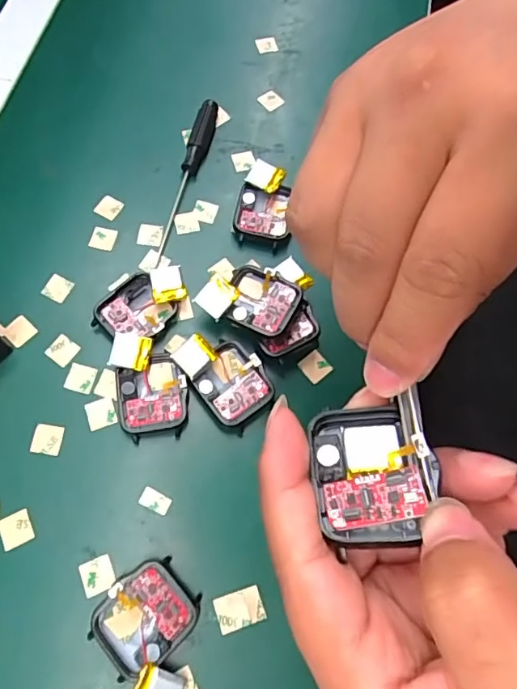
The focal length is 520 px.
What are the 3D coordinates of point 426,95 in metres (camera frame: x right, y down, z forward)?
(0.042, -0.064, 0.132)

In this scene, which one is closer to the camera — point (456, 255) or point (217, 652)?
point (456, 255)

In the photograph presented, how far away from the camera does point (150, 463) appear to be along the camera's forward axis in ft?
0.93

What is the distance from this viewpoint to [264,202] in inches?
13.36

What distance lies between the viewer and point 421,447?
0.540 ft

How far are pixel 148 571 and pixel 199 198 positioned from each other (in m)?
0.23

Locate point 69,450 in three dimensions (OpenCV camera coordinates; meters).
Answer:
(-0.105, 0.057, 0.281)

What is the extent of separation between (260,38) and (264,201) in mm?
159

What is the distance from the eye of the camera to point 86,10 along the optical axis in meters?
0.41

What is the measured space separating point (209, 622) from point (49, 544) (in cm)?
8.8

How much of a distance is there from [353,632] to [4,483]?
0.656 feet

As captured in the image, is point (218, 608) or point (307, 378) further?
point (307, 378)

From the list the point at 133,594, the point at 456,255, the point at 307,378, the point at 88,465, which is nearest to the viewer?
the point at 456,255

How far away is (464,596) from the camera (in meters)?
0.13

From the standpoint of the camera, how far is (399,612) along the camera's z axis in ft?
0.55

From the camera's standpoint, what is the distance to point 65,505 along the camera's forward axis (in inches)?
10.71

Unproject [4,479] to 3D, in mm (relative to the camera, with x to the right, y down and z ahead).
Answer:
(-136, 71, 271)

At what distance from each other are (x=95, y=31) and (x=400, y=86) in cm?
38.0

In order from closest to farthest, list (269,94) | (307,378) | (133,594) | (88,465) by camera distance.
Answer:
(133,594), (88,465), (307,378), (269,94)

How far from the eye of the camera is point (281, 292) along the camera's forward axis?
0.993 ft

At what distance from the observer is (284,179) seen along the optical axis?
1.105ft

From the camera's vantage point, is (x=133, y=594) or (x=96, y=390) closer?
(x=133, y=594)

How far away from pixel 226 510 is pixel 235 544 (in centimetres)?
1.7
